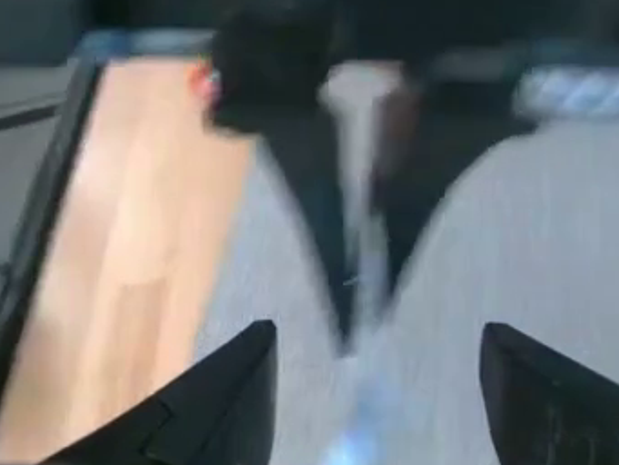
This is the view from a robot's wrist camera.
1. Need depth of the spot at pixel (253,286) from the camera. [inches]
12.3 inches
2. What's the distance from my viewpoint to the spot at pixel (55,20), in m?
0.116 meters
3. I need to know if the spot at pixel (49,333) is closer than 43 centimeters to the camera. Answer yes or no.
yes
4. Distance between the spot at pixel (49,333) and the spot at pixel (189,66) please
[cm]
22.1 centimeters
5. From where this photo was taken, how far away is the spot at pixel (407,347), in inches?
10.4 inches
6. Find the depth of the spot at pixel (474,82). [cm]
13.4 centimeters
